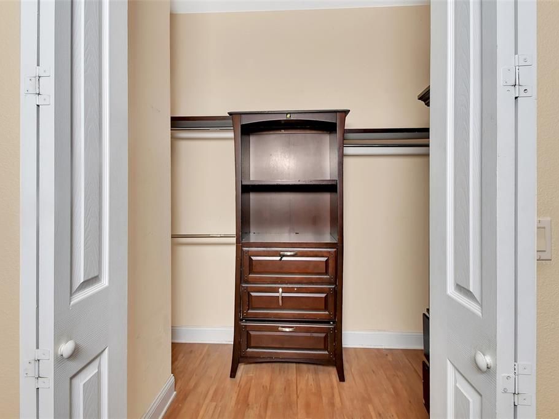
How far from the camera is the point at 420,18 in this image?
8.53ft

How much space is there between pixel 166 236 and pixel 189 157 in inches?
40.7

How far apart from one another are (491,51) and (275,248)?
5.47 feet

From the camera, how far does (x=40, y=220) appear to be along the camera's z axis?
0.67 meters

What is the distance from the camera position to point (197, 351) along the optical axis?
259 centimetres

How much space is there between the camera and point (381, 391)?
2043 mm

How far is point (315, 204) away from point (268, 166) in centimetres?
48

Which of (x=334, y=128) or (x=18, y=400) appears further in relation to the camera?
(x=334, y=128)

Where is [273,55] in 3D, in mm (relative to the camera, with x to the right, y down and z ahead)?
(-49, -1252, 2683)

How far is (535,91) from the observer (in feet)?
2.08

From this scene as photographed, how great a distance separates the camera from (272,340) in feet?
7.21

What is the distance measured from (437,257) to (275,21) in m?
2.44

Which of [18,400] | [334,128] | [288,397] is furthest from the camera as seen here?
[334,128]

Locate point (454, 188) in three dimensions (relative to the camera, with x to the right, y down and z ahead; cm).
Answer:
(47, -6, 87)

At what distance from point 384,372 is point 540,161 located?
1.93m

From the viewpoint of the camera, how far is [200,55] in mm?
2724

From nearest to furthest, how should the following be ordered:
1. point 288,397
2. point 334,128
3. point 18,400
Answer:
point 18,400 < point 288,397 < point 334,128

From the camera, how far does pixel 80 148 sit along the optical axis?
781 mm

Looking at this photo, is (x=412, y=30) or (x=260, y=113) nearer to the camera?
(x=260, y=113)

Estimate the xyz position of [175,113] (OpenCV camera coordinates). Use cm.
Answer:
(-86, -80, 275)

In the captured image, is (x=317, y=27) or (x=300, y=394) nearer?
(x=300, y=394)

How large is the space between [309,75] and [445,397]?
2.39 metres

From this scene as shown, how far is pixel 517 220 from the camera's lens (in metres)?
0.65
